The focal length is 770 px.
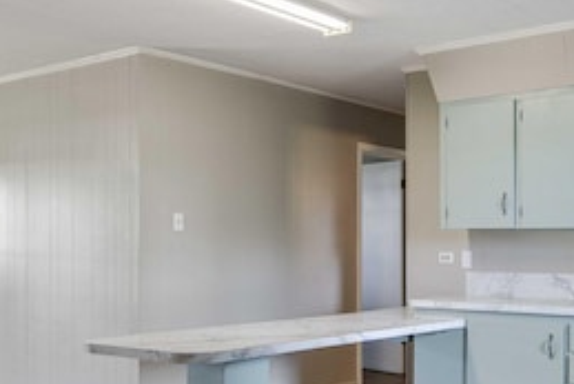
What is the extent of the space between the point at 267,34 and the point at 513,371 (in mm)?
2379

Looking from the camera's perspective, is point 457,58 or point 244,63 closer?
point 457,58

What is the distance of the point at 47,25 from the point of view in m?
4.75

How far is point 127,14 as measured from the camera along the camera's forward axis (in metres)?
4.43

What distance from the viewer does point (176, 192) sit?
530 cm

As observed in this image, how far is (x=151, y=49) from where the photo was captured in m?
5.20

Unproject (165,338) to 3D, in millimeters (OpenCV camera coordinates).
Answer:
(-493, 622, 3401)

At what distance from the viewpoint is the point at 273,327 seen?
3753 mm

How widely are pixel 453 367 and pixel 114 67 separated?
2.90m

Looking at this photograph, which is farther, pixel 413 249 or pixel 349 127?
pixel 349 127

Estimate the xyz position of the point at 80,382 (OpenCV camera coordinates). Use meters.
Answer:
(-1.32, 1.27, 5.43)

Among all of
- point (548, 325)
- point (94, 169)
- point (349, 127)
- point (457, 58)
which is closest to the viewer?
point (548, 325)

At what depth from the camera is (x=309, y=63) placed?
17.5 ft

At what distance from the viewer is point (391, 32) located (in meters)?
4.44

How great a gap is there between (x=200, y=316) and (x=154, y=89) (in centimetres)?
150

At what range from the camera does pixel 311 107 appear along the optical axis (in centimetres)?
617

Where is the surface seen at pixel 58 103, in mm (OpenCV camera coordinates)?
(-1501, -590, 5788)

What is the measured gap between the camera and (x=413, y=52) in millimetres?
4849

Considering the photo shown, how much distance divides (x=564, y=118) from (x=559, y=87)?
7.0 inches

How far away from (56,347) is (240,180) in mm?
1678

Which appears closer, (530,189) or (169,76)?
(530,189)

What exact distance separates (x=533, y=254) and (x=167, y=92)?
2.56m

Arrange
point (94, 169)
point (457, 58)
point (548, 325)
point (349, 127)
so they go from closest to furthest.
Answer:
point (548, 325)
point (457, 58)
point (94, 169)
point (349, 127)
